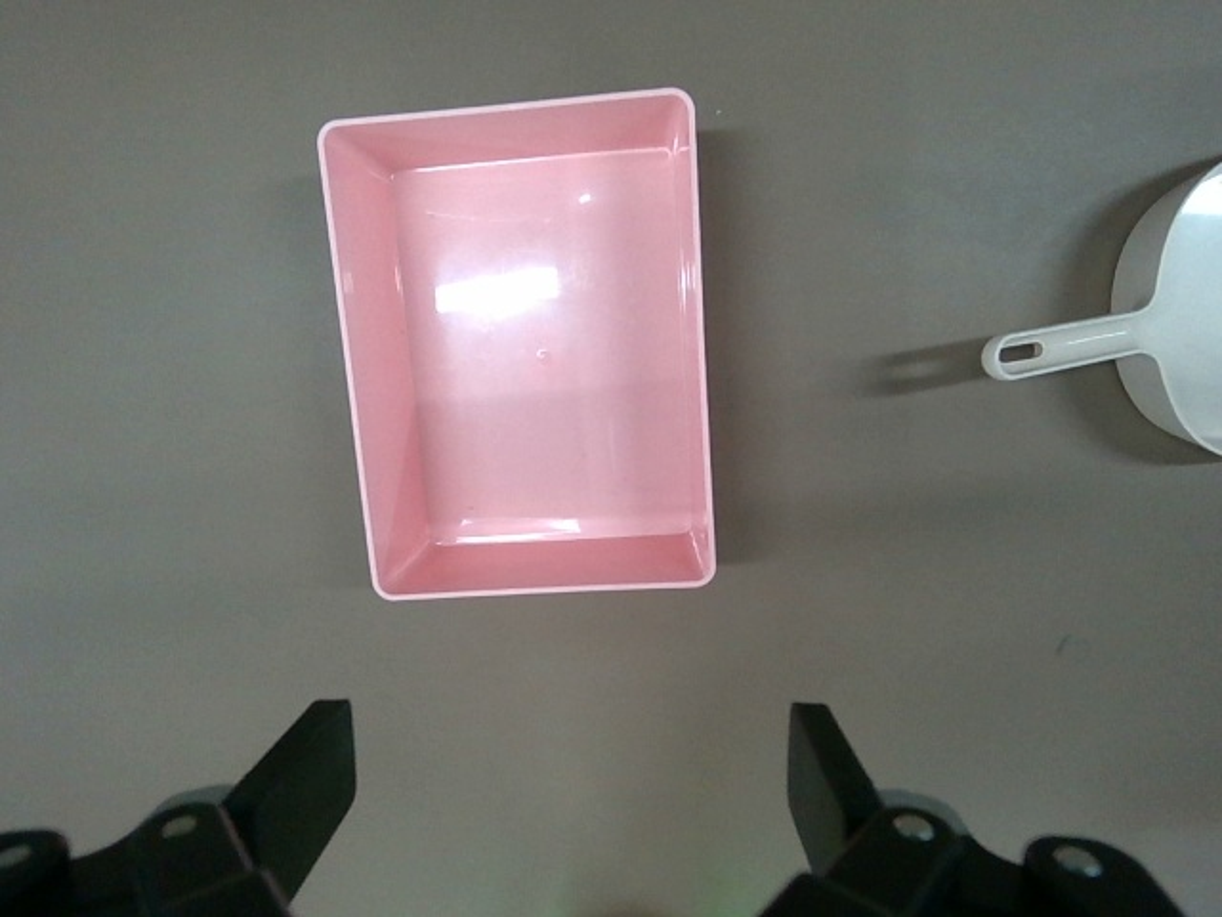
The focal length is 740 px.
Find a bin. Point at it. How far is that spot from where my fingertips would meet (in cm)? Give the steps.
Where the fingertips would meet: pixel (570, 746), depth ~ 16.4 cm
Bin: pixel (535, 344), depth ~ 58.2 cm
Forward = object depth - fingertip depth = 58.2 - 16.4 = 41.8 cm
Right of the fingertips ~ -5.4 cm
Down from the fingertips ~ -15.8 cm
Total distance = sqrt(forward**2 + right**2 + down**2) = sqrt(41.8**2 + (-5.4)**2 + (-15.8)**2) = 45.0 cm
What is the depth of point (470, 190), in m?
0.564
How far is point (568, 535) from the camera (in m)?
0.605
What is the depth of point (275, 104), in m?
0.562
